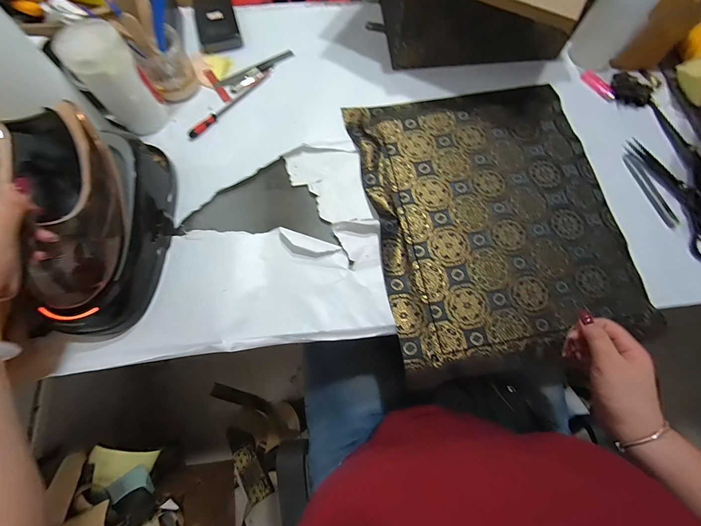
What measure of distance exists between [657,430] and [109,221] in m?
0.675

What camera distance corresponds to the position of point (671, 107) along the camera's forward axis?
1.904ft

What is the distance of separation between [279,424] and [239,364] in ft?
0.831

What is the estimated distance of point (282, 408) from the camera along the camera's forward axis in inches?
42.78

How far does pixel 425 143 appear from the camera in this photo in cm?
54.9

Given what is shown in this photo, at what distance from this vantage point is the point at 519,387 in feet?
1.637

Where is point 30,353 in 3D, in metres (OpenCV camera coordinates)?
(-0.435, 0.123, 0.428)

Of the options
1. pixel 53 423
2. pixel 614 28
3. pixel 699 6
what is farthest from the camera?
pixel 53 423

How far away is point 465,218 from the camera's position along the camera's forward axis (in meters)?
0.505

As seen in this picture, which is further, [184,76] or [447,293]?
[184,76]

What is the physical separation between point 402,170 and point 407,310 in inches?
9.32

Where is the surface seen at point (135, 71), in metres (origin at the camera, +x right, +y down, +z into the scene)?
(-0.330, -0.293, 0.483)

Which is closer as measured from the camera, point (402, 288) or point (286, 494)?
point (402, 288)

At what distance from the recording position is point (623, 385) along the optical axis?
1.088ft

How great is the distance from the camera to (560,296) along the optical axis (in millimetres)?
464

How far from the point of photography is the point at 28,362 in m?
0.426

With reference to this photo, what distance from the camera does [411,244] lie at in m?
0.493

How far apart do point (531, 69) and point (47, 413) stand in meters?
1.288

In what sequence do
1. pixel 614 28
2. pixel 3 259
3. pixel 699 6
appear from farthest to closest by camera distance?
pixel 614 28
pixel 699 6
pixel 3 259

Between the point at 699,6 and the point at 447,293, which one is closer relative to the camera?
the point at 447,293

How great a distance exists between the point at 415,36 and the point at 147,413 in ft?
3.845

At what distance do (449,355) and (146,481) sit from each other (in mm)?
701

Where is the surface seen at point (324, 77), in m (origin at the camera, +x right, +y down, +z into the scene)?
(-0.050, -0.353, 0.601)
